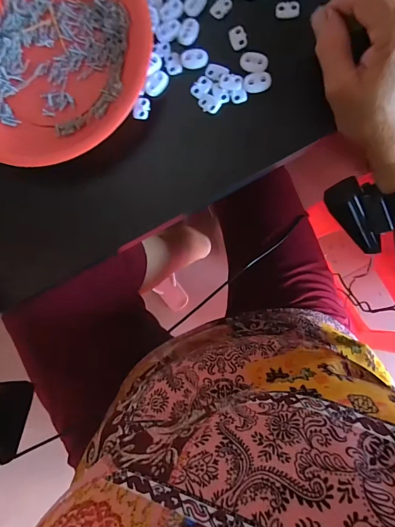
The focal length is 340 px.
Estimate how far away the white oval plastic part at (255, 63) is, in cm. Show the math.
Edge pixels: (239, 62), (268, 62)
Physical span ≈ 2.4 cm
Span in pixels = 268 - 239 = 29 px
Depth = focal length × physical span / span in pixels = 340 × 2.4 / 29 = 28.1 cm
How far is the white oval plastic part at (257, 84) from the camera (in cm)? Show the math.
Edge pixels: (243, 82), (271, 82)
Physical span ≈ 2.3 cm
Span in pixels = 271 - 243 = 28 px
Depth = focal length × physical span / span in pixels = 340 × 2.3 / 28 = 27.9 cm
